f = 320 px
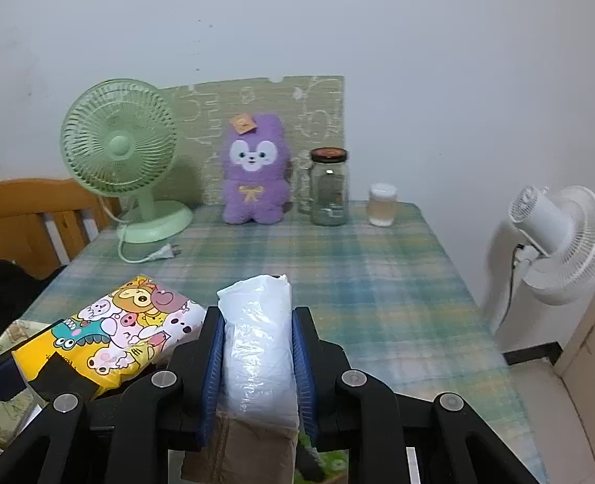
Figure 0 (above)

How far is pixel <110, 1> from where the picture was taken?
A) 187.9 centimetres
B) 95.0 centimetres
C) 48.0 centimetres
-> C)
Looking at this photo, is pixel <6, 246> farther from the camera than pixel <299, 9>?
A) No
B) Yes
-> B)
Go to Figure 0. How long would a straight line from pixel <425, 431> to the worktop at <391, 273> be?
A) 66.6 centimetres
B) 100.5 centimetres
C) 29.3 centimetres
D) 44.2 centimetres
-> D)
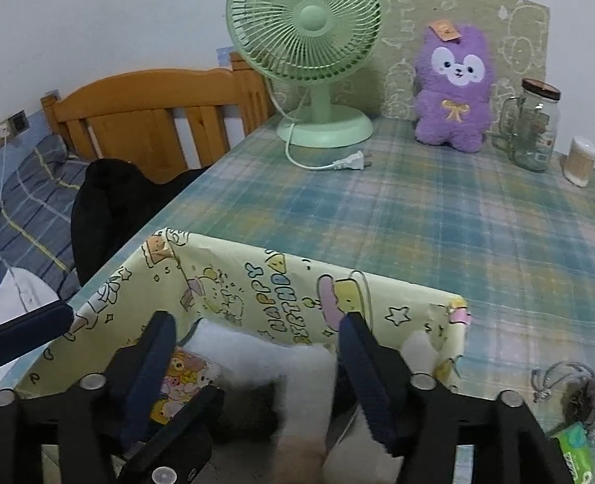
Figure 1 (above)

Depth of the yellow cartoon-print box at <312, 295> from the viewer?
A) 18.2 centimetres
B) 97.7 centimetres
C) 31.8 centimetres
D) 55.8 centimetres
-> A)
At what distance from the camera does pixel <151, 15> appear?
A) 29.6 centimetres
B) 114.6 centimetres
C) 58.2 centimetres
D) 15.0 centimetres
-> C)
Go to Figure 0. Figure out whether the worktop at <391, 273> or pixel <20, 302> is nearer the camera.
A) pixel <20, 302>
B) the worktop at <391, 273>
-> B)
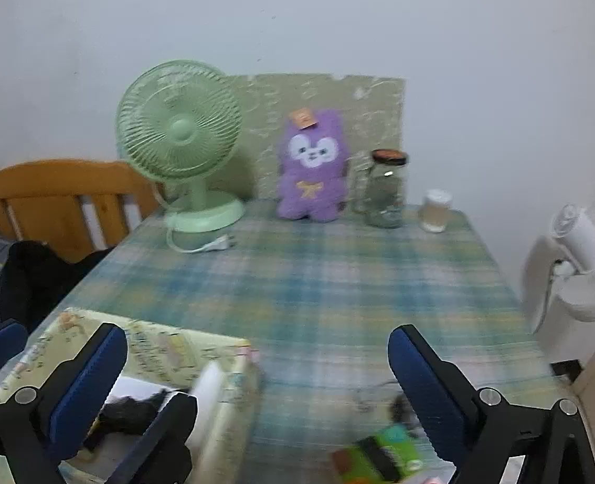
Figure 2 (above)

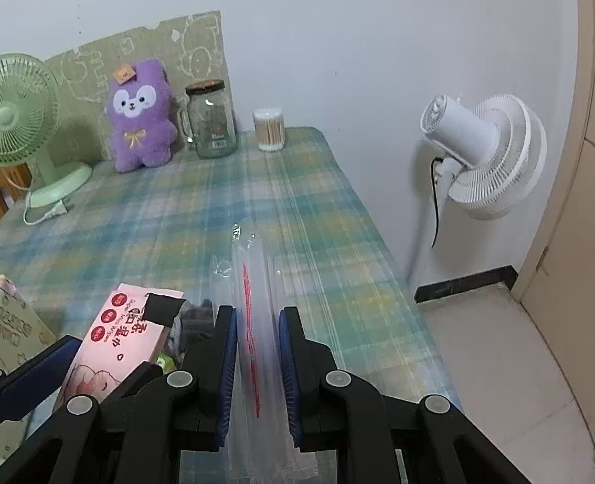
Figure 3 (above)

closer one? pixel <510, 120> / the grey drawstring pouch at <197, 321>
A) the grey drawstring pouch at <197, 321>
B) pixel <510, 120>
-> A)
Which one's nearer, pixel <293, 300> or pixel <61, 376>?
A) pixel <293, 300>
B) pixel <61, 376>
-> B)
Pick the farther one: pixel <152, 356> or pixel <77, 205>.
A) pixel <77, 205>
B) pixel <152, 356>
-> A)
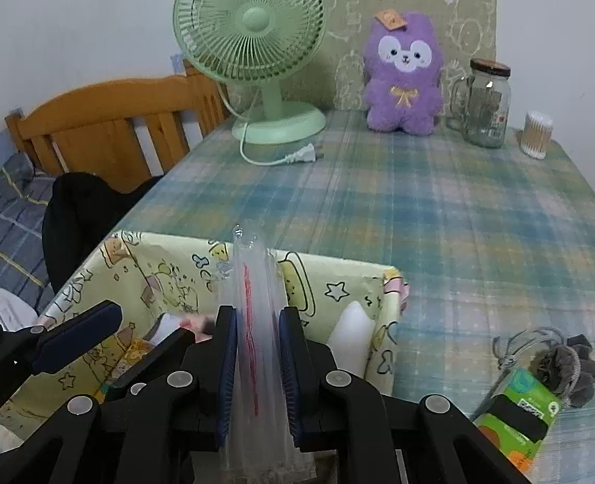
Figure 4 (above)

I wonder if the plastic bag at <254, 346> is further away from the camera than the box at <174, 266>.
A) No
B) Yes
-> A)
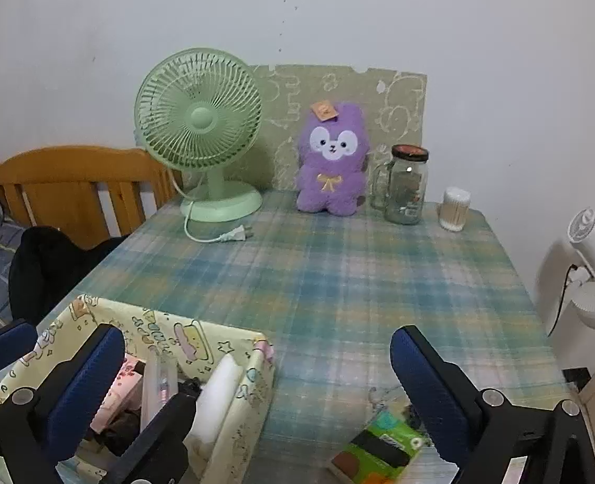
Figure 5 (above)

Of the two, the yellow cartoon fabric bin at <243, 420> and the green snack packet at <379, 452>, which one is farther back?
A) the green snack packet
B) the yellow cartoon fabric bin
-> A)
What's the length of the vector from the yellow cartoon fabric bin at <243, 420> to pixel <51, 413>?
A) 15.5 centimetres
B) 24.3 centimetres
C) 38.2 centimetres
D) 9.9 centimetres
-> A)
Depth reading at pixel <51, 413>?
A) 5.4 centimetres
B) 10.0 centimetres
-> A)
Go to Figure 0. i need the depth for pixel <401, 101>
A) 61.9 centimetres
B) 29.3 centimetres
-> A)
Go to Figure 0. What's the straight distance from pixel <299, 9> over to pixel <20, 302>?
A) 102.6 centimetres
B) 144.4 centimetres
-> A)
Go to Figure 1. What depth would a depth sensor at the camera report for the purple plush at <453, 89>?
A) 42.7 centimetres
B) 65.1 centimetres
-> A)
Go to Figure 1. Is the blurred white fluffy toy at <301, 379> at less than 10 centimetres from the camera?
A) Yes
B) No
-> B)
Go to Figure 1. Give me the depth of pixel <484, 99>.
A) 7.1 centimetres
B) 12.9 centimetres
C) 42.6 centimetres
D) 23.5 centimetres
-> C)
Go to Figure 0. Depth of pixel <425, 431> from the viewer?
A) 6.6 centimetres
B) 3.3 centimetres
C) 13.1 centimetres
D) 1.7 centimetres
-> A)
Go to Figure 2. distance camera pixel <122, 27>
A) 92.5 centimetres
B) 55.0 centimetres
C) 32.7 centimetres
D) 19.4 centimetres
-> B)
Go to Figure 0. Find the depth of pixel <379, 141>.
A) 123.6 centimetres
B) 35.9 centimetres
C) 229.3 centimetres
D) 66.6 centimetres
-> D)
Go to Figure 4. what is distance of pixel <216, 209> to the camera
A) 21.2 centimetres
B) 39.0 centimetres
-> B)
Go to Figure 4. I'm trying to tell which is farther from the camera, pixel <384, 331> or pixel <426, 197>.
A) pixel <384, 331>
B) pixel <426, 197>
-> B)
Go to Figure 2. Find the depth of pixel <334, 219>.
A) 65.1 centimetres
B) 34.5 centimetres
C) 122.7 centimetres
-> A)
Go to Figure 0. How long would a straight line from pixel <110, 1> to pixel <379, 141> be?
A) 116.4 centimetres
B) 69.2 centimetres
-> B)
